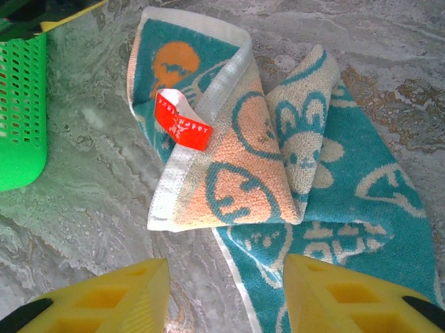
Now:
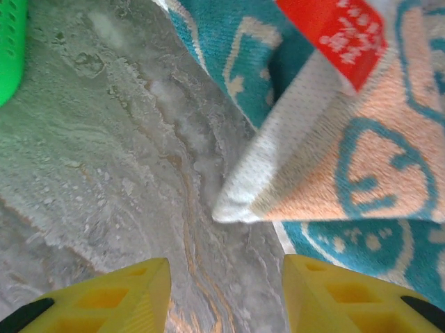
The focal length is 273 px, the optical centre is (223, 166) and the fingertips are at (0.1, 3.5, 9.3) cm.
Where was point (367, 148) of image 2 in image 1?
[223, 180]
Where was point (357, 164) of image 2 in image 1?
[218, 189]
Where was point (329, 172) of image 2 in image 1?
[202, 196]
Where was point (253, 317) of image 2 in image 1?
[203, 304]
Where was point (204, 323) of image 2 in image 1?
[172, 312]
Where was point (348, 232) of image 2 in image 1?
[253, 235]
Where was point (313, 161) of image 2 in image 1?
[192, 190]
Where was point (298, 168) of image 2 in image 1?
[186, 195]
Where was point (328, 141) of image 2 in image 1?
[199, 178]
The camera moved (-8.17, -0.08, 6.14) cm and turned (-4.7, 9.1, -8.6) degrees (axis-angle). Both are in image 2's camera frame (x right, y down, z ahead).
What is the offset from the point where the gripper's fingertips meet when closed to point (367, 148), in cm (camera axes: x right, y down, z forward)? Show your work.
In image 1: (223, 180)
Lens distortion: small
Without the rotation = (223, 180) rotated by (4.7, -9.1, 8.6) degrees = (179, 154)
Disparity in x = 179 − 367 = -188 px
Pixels from centre = 179 − 223 = -44 px
Depth = (focal length × move right − pixels from centre × move ahead) / disparity = (273 × (-8.17) − (-44) × 6.14) / (-188) = (-2230.41 − (-270.16)) / (-188) = -1960.25 / (-188) = 10.4 cm
Right of the camera = (x − centre x) × depth / focal length = (367 − 223) × 10.4 / 273 = 5.5 cm
Down from the camera = (y − centre y) × depth / focal length = (148 − 166) × 10.4 / 273 = -0.7 cm
Offset = (right, down, depth) − fingertips = (5.5, -0.7, 10.4) − (0.1, 3.5, 9.3) = (5.4, -4.2, 1.1) cm
Between the fingers? no
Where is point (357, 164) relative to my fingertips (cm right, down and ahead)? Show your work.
In image 1: (218, 189)
Lens distortion: small
Without the rotation = (218, 189) rotated by (4.7, -9.1, 8.6) degrees = (173, 162)
Disparity in x = 173 − 357 = -184 px
Pixels from centre = 173 − 223 = -50 px
Depth = (focal length × move right − pixels from centre × move ahead) / disparity = (273 × (-8.17) − (-50) × 6.14) / (-184) = (-2230.41 − (-307)) / (-184) = -1923.41 / (-184) = 10.5 cm
Right of the camera = (x − centre x) × depth / focal length = (357 − 223) × 10.5 / 273 = 5.2 cm
Down from the camera = (y − centre y) × depth / focal length = (164 − 166) × 10.5 / 273 = -0.1 cm
Offset = (right, down, depth) − fingertips = (5.2, -0.1, 10.5) − (0.1, 3.5, 9.3) = (5.1, -3.6, 1.2) cm
Between the fingers? no
